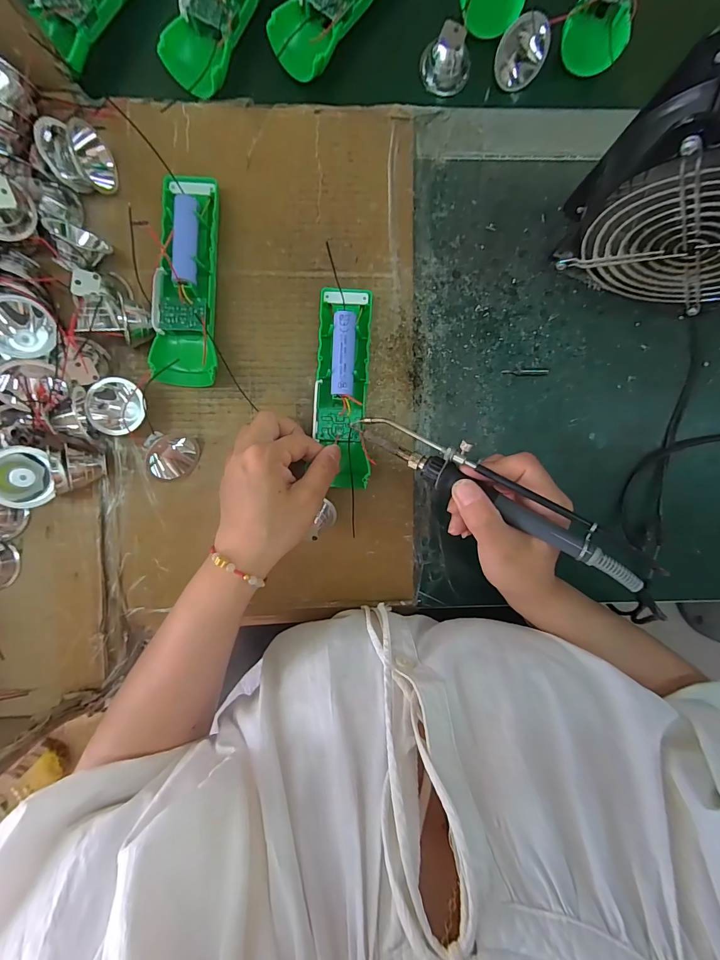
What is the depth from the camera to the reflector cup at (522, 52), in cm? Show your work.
Edge pixels: (539, 10), (504, 92)
True size across the line of sight ≈ 7.4 cm
Size in the image = √((539 - 504)² + (92 - 10)²) = 89 px
Focal length ≈ 380 px
Depth = focal length · true size / size in the image = 380 · 7.4 / 89 = 31.6 cm
